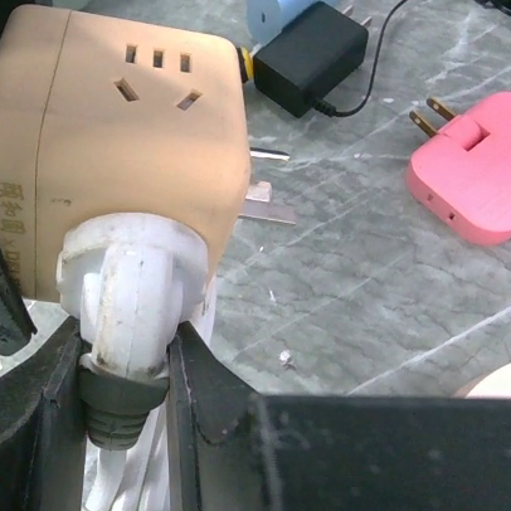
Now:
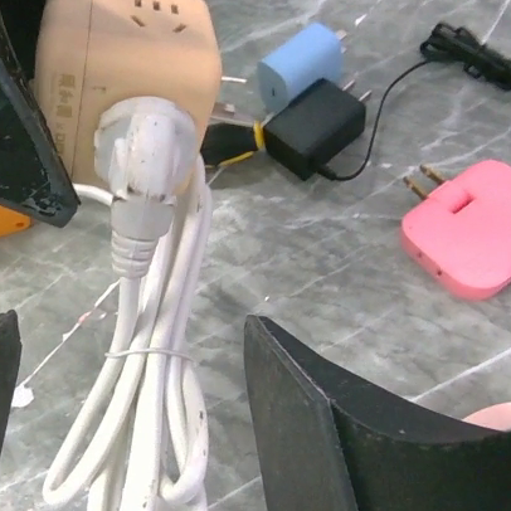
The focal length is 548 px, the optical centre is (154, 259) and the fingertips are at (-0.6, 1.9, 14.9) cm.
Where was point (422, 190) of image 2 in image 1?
[430, 126]
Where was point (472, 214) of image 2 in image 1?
[486, 152]
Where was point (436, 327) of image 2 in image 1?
[447, 276]
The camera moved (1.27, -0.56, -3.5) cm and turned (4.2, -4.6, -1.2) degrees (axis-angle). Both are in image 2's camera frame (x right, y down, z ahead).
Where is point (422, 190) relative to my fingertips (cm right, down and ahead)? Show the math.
In image 1: (430, 126)
Lens distortion: small
With the camera's turn undone = (430, 126) rotated by (-4.2, 4.6, 1.2) degrees = (485, 169)
Disparity in x = 485 - 422 = 63 px
Pixels from centre = 485 - 154 = 331 px
Depth = (focal length · move right - pixels from centre · move ahead) / disparity = (548 · 1.27 - 331 · (-3.5)) / 63 = (695.96 - (-1158.5)) / 63 = 1854.46 / 63 = 29.4 cm
Right of the camera = (x - centre x) · depth / focal length = (422 - 154) · 29.4 / 548 = 14.4 cm
Down from the camera = (y - centre y) · depth / focal length = (190 - 259) · 29.4 / 548 = -3.7 cm
Offset = (right, down, depth) - fingertips = (14.4, -3.7, 29.4) - (-0.6, 1.9, 14.9) = (15.0, -5.6, 14.5) cm
Between the fingers? no
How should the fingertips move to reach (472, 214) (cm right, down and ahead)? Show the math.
In image 1: (486, 152)
Lens distortion: small
With the camera's turn undone = (486, 152) rotated by (-4.2, 4.6, 1.2) degrees = (547, 196)
Disparity in x = 547 - 472 = 75 px
Pixels from centre = 547 - 154 = 393 px
Depth = (focal length · move right - pixels from centre · move ahead) / disparity = (548 · 1.27 - 393 · (-3.5)) / 75 = (695.96 - (-1375.5)) / 75 = 2071.46 / 75 = 27.6 cm
Right of the camera = (x - centre x) · depth / focal length = (472 - 154) · 27.6 / 548 = 16.0 cm
Down from the camera = (y - centre y) · depth / focal length = (214 - 259) · 27.6 / 548 = -2.3 cm
Offset = (right, down, depth) - fingertips = (16.0, -2.3, 27.6) - (-0.6, 1.9, 14.9) = (16.6, -4.2, 12.7) cm
Between the fingers? no
